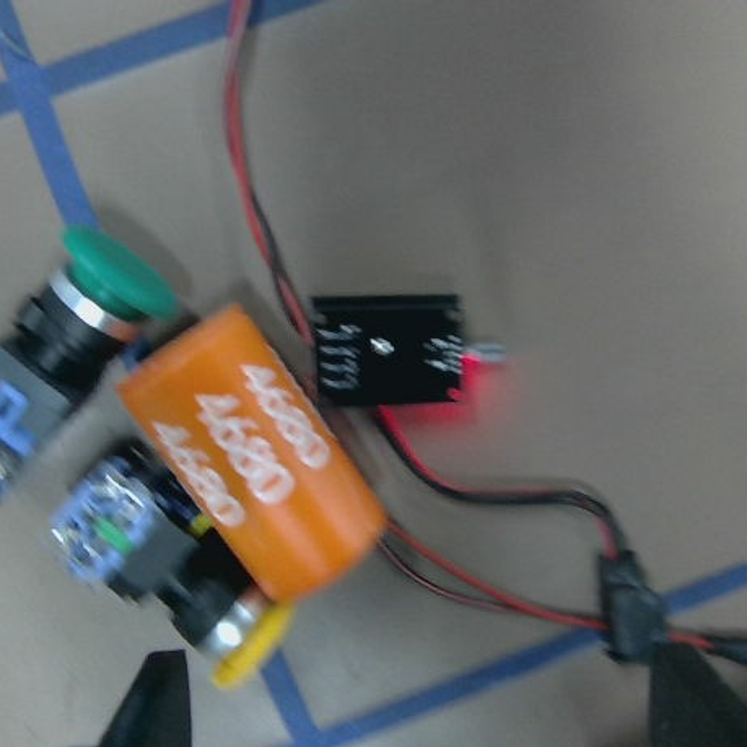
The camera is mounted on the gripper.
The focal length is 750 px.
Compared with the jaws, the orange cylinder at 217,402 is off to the left.
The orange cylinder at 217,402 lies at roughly twenty-two centimetres from the camera.
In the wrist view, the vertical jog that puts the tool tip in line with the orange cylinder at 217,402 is five centimetres up.
